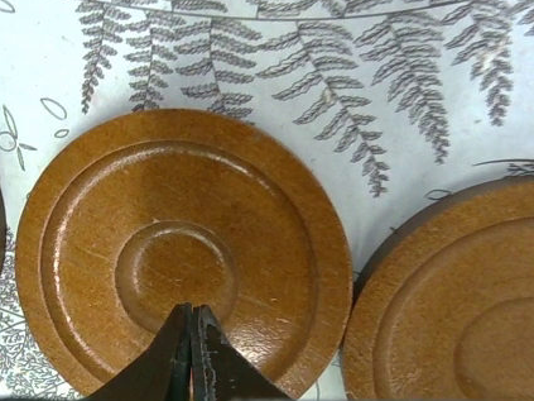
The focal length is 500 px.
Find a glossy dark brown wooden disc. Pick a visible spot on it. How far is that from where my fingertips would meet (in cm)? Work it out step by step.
Where the fingertips would meet: at (192, 314), depth ≈ 14.9 cm
Glossy dark brown wooden disc: at (167, 208), depth ≈ 15.4 cm
Ahead = object depth − fingertip depth = 15.4 − 14.9 = 0.5 cm
Right of the fingertips ≈ -0.8 cm
Down from the fingertips ≈ -3.2 cm
Distance = √(ahead² + right² + down²) = √(0.5² + (-0.8)² + (-3.2)²) = 3.3 cm
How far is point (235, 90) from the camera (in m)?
0.148
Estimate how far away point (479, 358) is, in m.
0.151
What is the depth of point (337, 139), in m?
0.147
